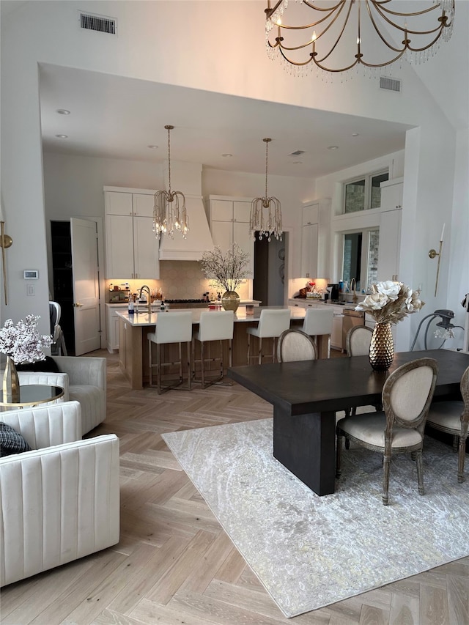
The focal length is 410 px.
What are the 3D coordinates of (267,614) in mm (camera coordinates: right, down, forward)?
(141, 1301, 1763)

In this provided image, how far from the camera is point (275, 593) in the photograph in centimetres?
187

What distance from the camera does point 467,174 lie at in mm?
5625

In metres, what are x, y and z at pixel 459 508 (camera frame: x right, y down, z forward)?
(1.40, 1.22, 2.55)

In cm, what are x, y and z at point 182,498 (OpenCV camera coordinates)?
(-34, 121, 265)

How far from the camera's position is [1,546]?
1782mm

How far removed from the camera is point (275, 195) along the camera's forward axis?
8500mm

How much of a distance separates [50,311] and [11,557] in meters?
4.05

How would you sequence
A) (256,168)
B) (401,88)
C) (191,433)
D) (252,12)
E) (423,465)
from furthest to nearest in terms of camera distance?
(256,168), (401,88), (252,12), (191,433), (423,465)

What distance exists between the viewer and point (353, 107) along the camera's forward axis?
495 cm

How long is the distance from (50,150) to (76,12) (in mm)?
3415

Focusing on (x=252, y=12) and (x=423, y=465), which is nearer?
(x=423, y=465)

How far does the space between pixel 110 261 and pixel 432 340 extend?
5.35 metres

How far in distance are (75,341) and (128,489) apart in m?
4.34

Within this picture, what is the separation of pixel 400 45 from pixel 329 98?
1393 mm

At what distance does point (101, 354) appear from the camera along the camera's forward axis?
6.98 m

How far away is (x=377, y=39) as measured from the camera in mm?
4941

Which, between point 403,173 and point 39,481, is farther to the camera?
point 403,173

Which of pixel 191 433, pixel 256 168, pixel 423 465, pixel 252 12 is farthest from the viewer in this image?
pixel 256 168

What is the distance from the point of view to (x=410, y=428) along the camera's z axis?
2590 mm

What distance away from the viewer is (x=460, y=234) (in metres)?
5.73

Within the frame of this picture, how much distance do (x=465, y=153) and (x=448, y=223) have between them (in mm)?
967

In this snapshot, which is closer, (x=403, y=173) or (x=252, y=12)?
(x=252, y=12)
